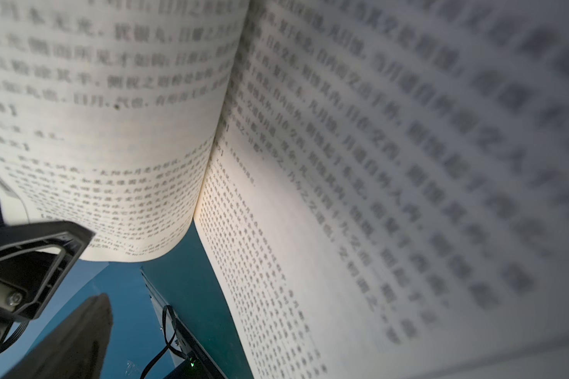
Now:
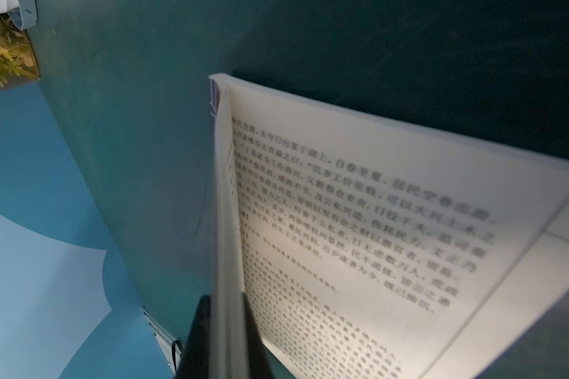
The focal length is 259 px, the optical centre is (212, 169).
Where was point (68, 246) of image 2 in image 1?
hidden
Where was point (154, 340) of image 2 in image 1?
[149, 302]
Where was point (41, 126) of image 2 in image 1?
hidden
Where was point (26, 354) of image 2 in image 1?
hidden
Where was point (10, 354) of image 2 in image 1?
hidden
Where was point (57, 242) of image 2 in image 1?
hidden
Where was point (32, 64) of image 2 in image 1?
out of view
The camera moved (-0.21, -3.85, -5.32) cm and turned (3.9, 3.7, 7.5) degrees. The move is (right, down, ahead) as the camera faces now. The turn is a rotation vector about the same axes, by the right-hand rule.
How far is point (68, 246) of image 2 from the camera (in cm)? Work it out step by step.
Match in image 1: hidden, so can't triangulate
Estimated depth ≈ 57.0 cm
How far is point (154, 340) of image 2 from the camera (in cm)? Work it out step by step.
Match in image 1: (149, 302)
Lens distortion: small, but non-square pixels can throw off triangulation
Estimated depth ≈ 65.3 cm
